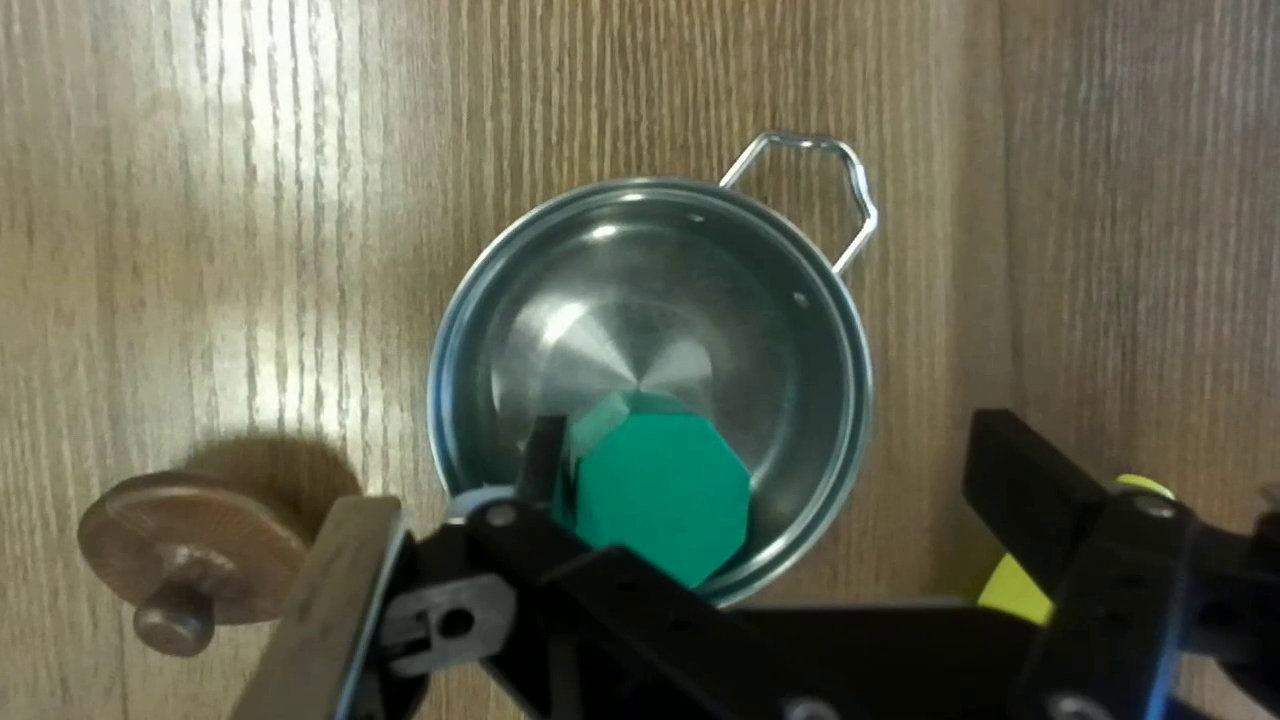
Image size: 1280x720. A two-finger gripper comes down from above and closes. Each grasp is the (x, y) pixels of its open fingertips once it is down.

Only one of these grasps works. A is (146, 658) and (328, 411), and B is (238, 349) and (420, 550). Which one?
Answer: A

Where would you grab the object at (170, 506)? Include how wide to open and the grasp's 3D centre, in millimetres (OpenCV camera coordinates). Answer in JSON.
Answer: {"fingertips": [[133, 423], [312, 630]], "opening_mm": 64, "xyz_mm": [-99, 39, 174]}

